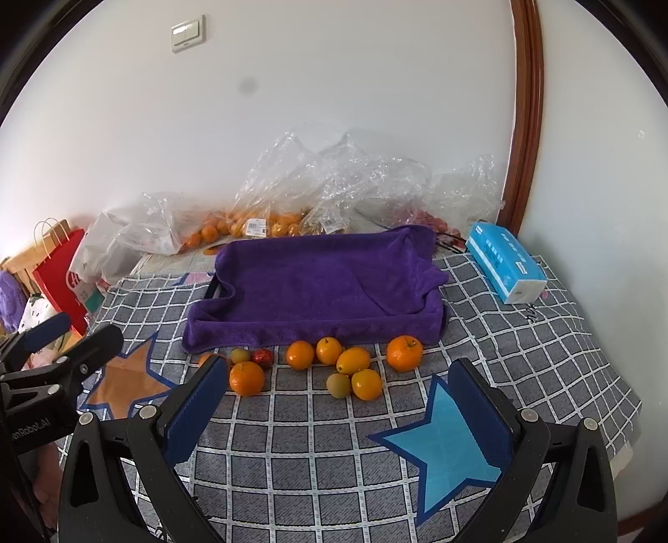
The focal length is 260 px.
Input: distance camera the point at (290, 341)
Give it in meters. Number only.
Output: 0.308
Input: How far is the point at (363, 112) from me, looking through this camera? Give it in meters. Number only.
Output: 0.461
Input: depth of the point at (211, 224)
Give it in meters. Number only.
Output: 0.526
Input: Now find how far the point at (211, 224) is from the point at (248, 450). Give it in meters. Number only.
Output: 0.485
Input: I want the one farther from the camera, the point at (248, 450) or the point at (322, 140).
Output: point at (322, 140)
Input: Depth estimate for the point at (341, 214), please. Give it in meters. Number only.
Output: 0.473
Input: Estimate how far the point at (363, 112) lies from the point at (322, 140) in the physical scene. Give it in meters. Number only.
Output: 0.112
